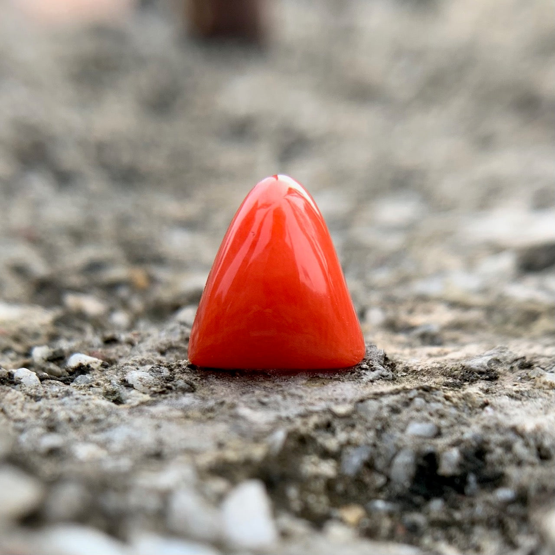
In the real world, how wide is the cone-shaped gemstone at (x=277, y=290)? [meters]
0.012 m
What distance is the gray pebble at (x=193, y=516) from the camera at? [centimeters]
4.3 cm
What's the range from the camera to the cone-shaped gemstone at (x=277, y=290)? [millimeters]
57 mm
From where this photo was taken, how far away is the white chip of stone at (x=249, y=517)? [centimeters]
4.4 cm
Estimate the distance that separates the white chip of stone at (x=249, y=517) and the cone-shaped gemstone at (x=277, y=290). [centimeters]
1.7 cm
